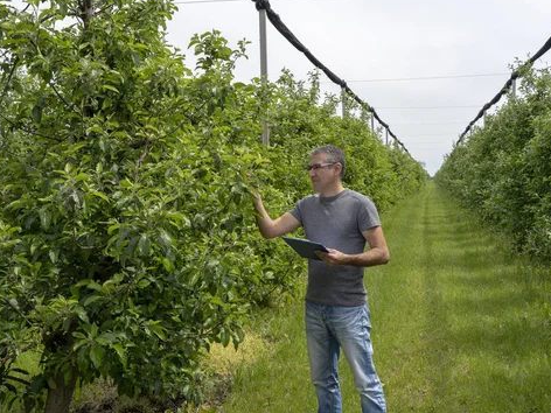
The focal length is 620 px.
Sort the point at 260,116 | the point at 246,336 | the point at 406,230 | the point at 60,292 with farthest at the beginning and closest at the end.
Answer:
1. the point at 406,230
2. the point at 246,336
3. the point at 260,116
4. the point at 60,292

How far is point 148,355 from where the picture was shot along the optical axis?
12.4ft

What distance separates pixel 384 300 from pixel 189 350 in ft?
20.0

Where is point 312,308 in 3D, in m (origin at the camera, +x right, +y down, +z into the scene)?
(0.25, 0.70, 4.23)

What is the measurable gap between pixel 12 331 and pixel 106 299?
503mm

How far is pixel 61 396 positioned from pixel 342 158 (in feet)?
8.07

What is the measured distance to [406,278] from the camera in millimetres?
11406

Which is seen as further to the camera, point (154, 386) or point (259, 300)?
point (259, 300)

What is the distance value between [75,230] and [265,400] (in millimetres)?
2794

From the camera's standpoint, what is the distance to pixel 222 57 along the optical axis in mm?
4127

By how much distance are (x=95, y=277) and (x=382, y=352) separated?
396 cm

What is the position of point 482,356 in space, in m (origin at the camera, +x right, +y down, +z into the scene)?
(2.20, 1.59, 6.51)

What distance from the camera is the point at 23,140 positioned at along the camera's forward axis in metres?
4.12

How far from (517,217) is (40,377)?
939 cm

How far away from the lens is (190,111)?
4095mm

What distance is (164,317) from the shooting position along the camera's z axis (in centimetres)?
388

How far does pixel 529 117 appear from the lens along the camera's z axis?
38.9 feet

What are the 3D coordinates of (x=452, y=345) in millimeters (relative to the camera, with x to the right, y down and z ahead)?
(2040, 1609, 7090)

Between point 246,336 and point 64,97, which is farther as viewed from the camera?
point 246,336

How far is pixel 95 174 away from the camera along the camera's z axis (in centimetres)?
352

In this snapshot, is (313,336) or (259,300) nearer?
(313,336)

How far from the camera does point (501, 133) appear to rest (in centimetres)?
1494

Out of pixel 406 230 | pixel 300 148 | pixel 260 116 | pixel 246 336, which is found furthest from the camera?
pixel 406 230
